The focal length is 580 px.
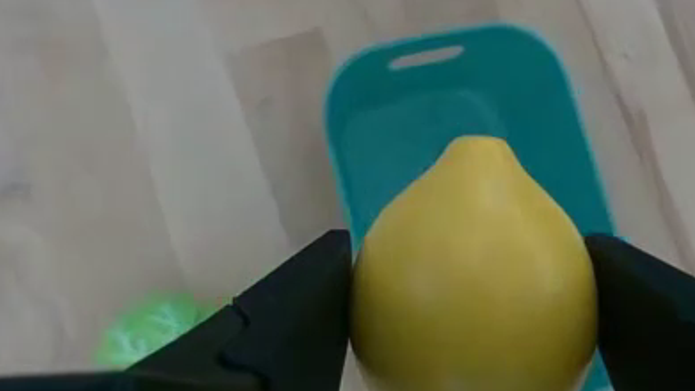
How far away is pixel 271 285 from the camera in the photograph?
0.084m

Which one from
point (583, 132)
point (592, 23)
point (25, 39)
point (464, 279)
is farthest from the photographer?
point (592, 23)

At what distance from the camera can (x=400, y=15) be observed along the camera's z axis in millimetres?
295

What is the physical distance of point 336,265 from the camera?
0.092m

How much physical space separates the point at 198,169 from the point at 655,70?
9.86 inches

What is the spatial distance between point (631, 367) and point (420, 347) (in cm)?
3.3

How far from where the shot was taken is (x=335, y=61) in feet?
0.949

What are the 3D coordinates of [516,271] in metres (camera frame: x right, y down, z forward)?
(0.025, 0.011, 0.084)

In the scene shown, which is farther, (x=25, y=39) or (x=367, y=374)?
(x=25, y=39)

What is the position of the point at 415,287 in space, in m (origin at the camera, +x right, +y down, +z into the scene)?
(0.010, 0.014, 0.088)

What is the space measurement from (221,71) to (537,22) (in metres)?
0.169

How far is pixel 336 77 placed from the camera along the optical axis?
0.757ft

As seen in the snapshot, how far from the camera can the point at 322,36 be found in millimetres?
291

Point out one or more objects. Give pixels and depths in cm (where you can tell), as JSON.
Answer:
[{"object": "tub", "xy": [404, 123], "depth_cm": 28.6}, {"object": "light green ball", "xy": [157, 333]}, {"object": "yellow lemon", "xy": [471, 281], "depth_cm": 8.4}]

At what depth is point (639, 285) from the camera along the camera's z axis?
8.1 cm

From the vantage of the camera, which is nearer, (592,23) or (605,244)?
(605,244)

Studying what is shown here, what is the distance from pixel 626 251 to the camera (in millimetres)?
92

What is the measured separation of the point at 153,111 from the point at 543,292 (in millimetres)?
234
